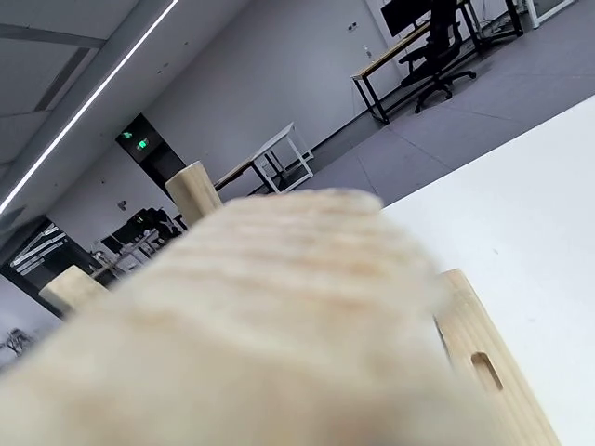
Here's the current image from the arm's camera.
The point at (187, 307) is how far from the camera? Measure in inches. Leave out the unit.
3.3

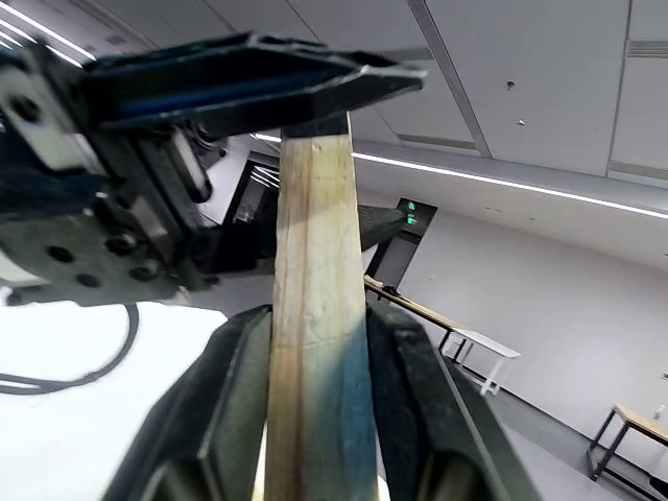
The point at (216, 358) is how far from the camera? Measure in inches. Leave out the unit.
2.7

